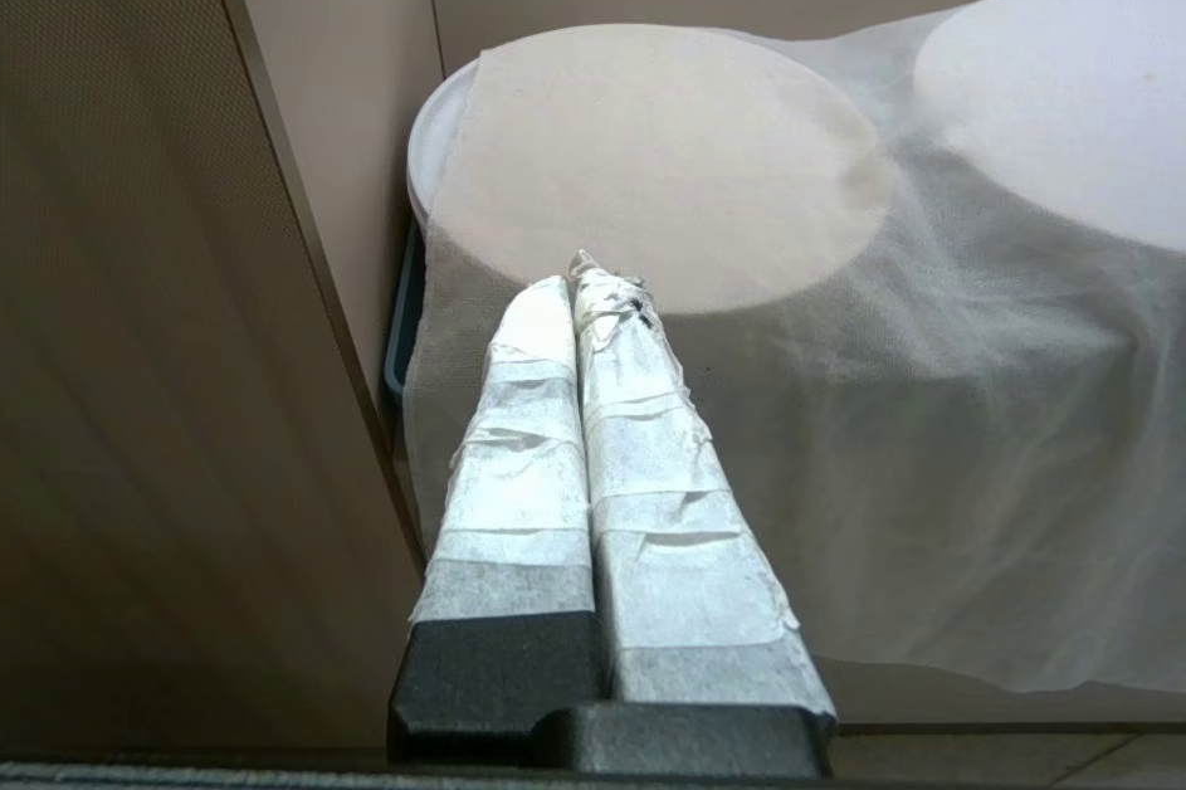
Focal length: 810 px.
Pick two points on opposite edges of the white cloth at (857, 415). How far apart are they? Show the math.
Real size ≈ 38.9 cm
Endpoints: (857, 32), (857, 662)
Apparent size = 662 − 32 = 630 px
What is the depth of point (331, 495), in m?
0.391
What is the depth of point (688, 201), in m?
0.376
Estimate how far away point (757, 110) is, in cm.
42.4
